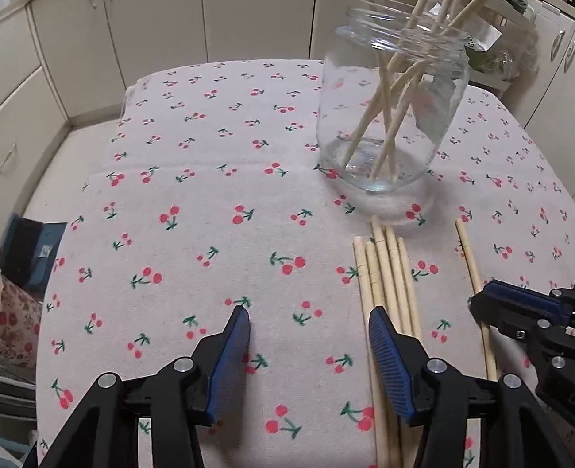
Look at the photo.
Estimate the real-world distance between the surface at [527, 237] and the surface at [402, 19]. Answer in mm. Somewhere around 193 mm.
Which is farther out, the surface at [402, 19] or the surface at [527, 237]? The surface at [527, 237] is farther.
Compared with the surface at [491, 200], is the surface at [87, 258] closer to the camera? yes
Please compute the straight-line distance between the surface at [136, 303] and the surface at [87, 258]. Answer in mm. Best guess: 54 mm.
